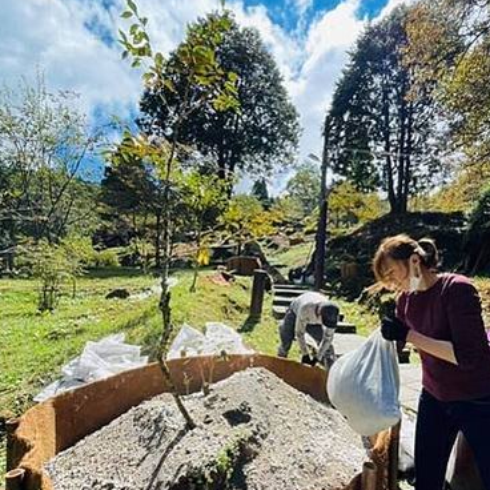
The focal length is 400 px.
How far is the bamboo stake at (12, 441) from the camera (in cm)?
174.6
